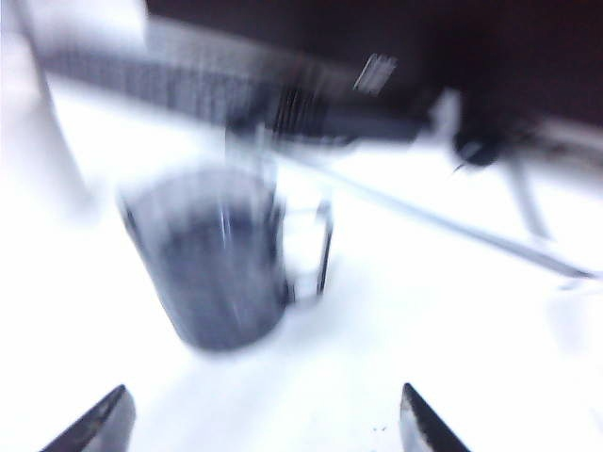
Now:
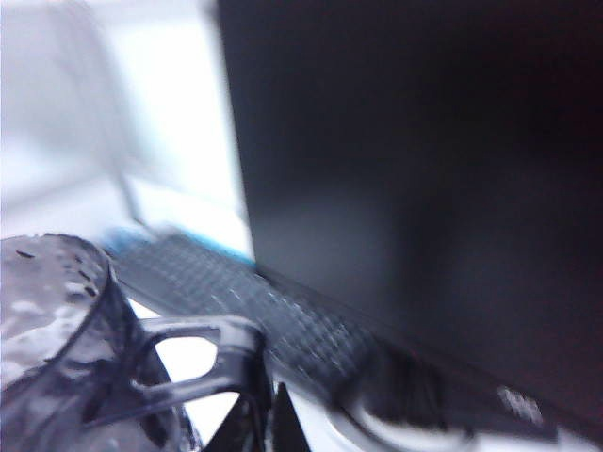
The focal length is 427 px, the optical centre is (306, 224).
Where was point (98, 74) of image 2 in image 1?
out of view
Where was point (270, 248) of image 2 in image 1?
out of view
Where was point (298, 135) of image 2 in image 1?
out of view
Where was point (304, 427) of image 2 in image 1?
[205, 150]
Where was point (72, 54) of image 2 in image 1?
out of view
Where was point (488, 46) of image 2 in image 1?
out of view
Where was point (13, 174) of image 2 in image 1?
out of view
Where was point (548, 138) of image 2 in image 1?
out of view
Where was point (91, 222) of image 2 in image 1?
out of view
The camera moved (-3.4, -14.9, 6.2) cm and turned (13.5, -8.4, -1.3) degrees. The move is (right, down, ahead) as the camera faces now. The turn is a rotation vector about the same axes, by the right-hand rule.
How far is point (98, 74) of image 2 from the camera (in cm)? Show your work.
In image 1: out of view, so can't triangulate
Depth ~ 68.3 cm
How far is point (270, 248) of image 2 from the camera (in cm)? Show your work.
In image 1: out of view, so can't triangulate
Depth ~ 39.7 cm
